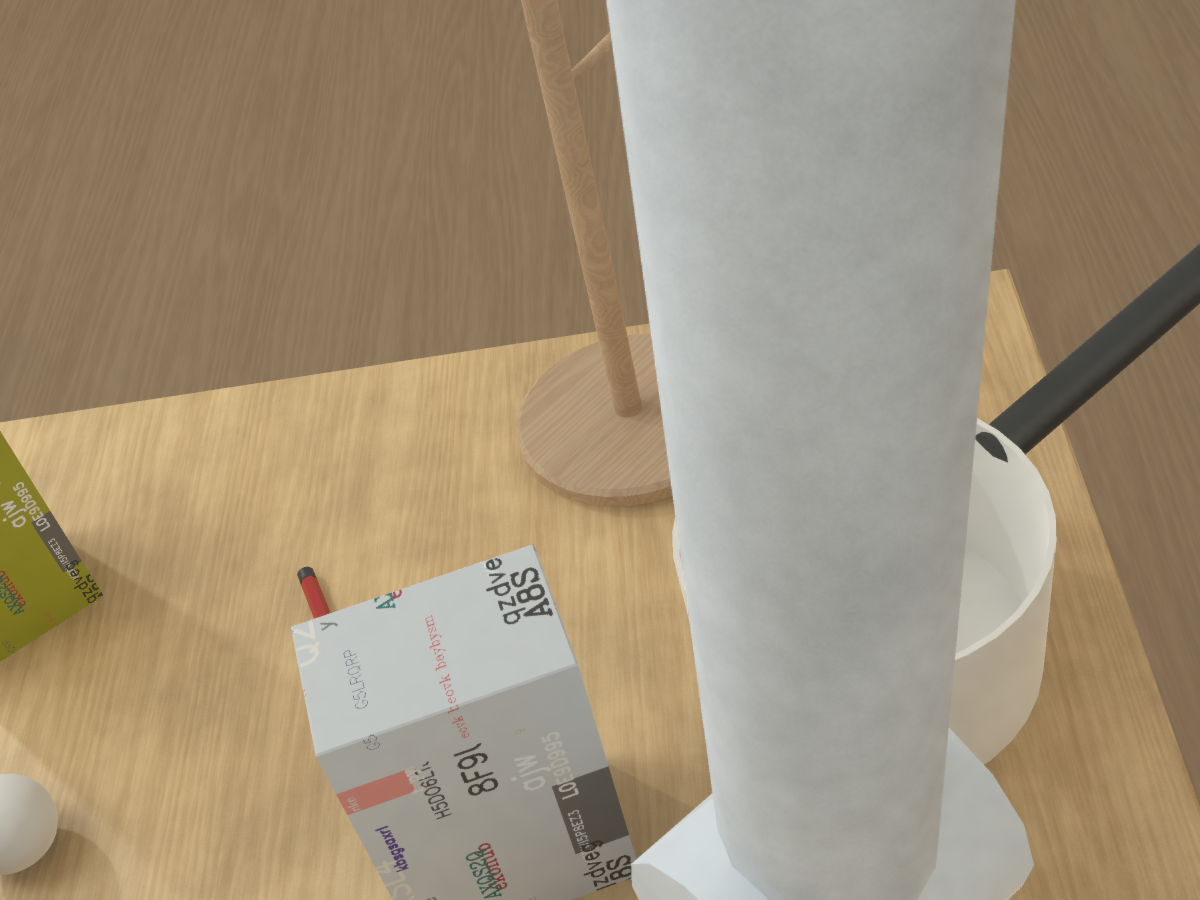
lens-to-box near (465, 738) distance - 59.3cm
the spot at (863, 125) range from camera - 27.3cm
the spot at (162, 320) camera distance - 213.0cm
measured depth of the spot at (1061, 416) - 72.3cm
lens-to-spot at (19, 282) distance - 225.5cm
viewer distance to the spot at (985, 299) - 33.3cm
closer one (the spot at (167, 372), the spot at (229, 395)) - the spot at (229, 395)
